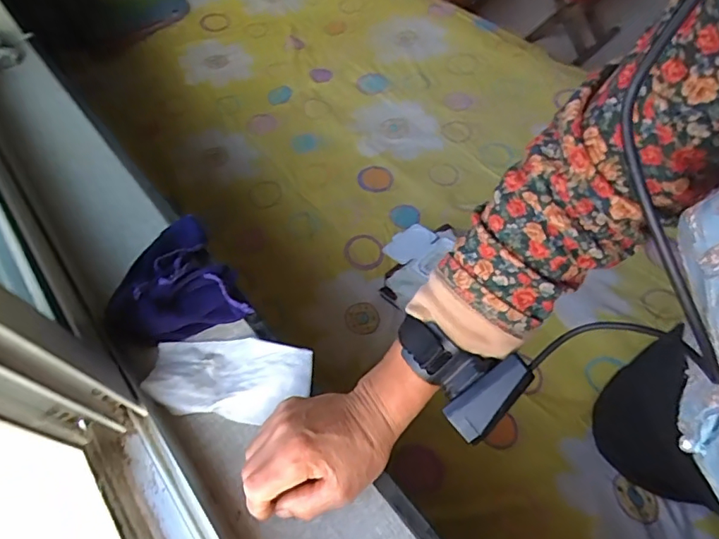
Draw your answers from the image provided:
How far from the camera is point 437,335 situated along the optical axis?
1.208ft

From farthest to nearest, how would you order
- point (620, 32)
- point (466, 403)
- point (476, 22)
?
point (620, 32) > point (476, 22) > point (466, 403)

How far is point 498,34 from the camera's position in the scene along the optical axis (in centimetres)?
124.4

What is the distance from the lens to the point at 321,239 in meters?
0.97

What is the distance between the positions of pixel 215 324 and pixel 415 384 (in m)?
0.21

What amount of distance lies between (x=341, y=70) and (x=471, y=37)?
353mm

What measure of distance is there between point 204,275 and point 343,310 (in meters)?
0.43

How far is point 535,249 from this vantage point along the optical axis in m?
0.34

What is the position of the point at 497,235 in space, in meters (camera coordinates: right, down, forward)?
(0.093, -0.023, 0.347)

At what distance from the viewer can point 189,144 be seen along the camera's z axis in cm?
114.6

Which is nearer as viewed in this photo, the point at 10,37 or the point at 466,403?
the point at 466,403

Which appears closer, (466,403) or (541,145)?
(541,145)

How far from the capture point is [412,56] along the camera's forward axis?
1.32m

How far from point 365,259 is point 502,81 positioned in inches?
23.11

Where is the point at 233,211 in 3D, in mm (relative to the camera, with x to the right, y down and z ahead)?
(-254, -117, 1003)

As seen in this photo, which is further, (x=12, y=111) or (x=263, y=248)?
(x=263, y=248)

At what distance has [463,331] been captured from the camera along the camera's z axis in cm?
36.3

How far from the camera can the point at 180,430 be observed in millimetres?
414

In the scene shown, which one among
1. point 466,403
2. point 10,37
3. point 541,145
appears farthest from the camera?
point 10,37

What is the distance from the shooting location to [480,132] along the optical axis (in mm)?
1089

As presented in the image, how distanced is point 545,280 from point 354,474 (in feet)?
0.62

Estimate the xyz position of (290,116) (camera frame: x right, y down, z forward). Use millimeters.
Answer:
(-167, -368, 1199)

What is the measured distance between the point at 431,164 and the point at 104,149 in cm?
66.2
